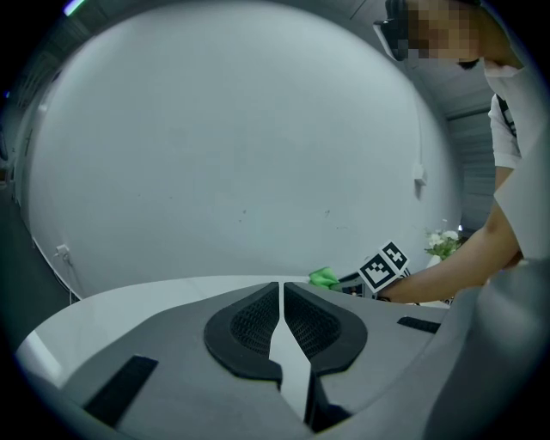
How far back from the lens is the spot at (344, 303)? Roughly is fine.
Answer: 7 cm
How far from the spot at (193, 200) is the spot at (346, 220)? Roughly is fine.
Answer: 46 cm
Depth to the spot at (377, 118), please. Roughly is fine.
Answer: 36 cm
